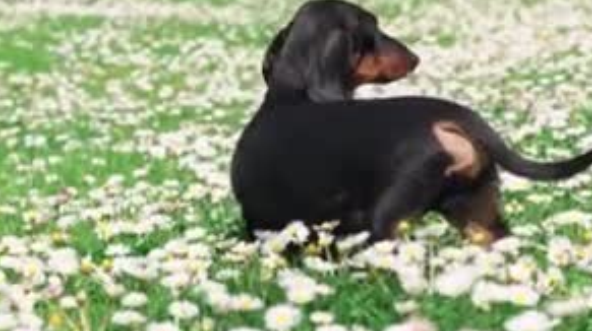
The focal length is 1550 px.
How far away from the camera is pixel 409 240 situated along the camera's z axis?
15.9 feet

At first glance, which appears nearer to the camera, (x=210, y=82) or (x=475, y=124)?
(x=475, y=124)

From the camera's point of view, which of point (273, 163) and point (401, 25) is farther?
point (401, 25)

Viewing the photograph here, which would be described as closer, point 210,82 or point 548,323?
point 548,323

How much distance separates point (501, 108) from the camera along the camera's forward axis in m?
9.94

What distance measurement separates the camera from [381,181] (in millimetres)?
4821

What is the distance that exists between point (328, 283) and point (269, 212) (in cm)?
70

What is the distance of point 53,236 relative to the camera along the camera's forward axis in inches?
228

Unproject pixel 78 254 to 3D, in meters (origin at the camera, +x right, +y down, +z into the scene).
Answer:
(-0.78, 0.32, 5.52)

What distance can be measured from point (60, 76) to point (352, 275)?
9246 mm

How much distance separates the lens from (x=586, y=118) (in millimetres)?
9058

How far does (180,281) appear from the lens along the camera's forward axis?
4345 mm

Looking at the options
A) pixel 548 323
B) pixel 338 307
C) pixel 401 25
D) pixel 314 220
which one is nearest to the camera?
pixel 548 323

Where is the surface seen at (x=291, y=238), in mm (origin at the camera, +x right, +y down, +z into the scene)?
(-13, 225, 4758)

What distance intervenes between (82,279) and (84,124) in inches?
217

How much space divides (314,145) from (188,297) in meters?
0.78

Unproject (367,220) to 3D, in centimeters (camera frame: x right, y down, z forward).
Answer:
(23, 18, 498)

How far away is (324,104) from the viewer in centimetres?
506

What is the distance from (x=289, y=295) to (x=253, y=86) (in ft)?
27.9

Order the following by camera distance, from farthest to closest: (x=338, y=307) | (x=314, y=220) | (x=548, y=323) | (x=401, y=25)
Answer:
(x=401, y=25) → (x=314, y=220) → (x=338, y=307) → (x=548, y=323)

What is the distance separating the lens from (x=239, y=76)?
13119 mm

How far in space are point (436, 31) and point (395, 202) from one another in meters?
11.7

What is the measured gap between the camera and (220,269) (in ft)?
16.0
